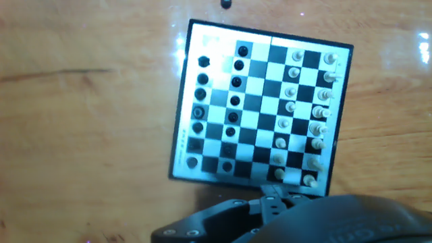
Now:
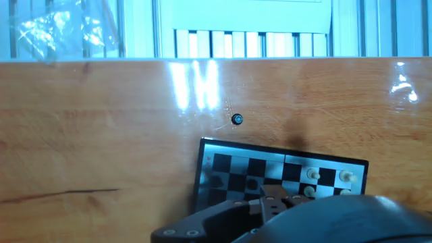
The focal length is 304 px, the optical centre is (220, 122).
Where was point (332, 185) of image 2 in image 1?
[317, 68]
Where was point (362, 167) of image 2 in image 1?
[347, 50]
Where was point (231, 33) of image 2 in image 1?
out of view
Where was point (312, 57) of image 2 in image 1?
out of view
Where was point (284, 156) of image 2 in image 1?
[271, 39]
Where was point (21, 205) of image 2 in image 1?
[20, 82]
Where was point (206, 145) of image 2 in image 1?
[194, 26]
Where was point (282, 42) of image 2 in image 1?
out of view
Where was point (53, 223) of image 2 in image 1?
[50, 100]
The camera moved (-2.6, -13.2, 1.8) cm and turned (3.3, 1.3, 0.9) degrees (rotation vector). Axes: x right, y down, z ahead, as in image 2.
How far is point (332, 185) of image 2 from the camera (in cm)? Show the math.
Match in image 1: (317, 68)
Lens distortion: small
Corrected for the turn = (317, 68) rotated by (-3.3, -1.3, -0.9) degrees = (308, 85)
Shift in y = 85 - 185 = -100 px
Pixels from centre = 85 - 122 = -37 px
Depth = (focal length * move down - pixels from centre * move ahead) / shift = (304 * (-13.2) - (-37) * 1.8) / (-100) = (-4012.8 - (-66.6)) / (-100) = -3946.2 / (-100) = 39.5 cm
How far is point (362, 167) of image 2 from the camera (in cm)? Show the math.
Match in image 1: (347, 50)
Lens distortion: small
Corrected for the turn = (347, 50) rotated by (-3.3, -1.3, -0.9) degrees = (337, 67)
Shift in y = 67 - 167 = -100 px
Pixels from centre = 67 - 122 = -55 px
Depth = (focal length * move down - pixels from centre * move ahead) / shift = (304 * (-13.2) - (-55) * 1.8) / (-100) = (-4012.8 - (-99)) / (-100) = -3913.8 / (-100) = 39.1 cm
